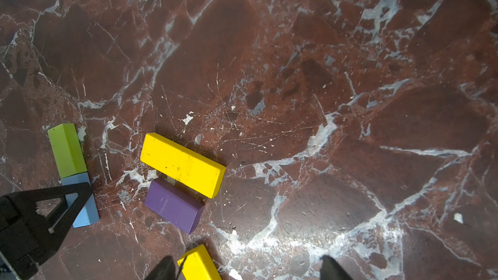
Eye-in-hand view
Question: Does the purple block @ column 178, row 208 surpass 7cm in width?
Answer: No

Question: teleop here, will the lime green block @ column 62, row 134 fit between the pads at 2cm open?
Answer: No

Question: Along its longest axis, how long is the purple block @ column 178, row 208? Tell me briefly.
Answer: About 6.3cm.

